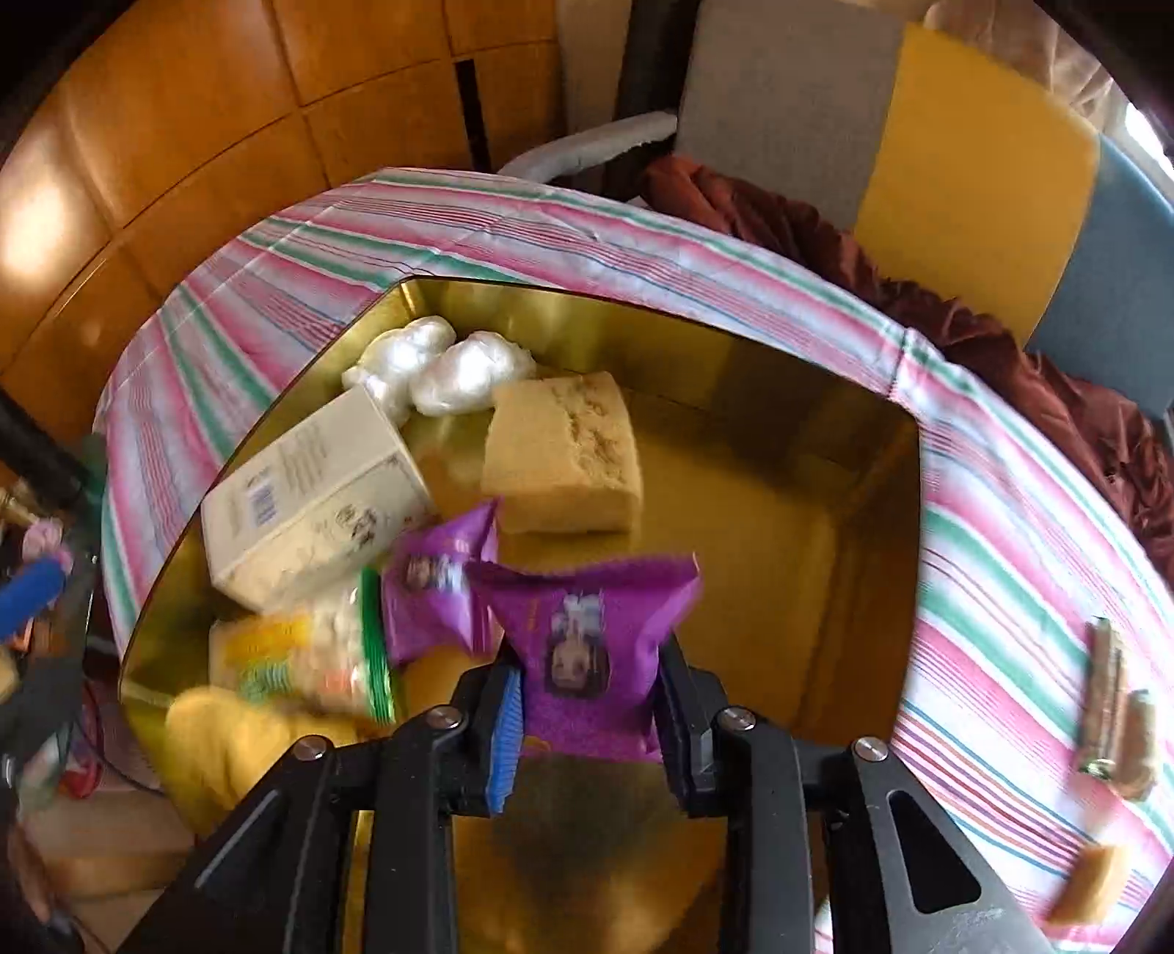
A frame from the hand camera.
From which side of the photo should a sideways-moving cover start so that the sponge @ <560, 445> stays visible longer than the snack packet @ <320, 650>, left or right? left
Sweeping your gaze from the left side of the picture, which of the purple packet @ <588, 630> or the snack packet @ <320, 650> would you notice earlier? the snack packet
If a sensor reports each object's distance from the lens in meters, which reading would be higher, the purple packet @ <588, 630> or the snack packet @ <320, 650>? the snack packet
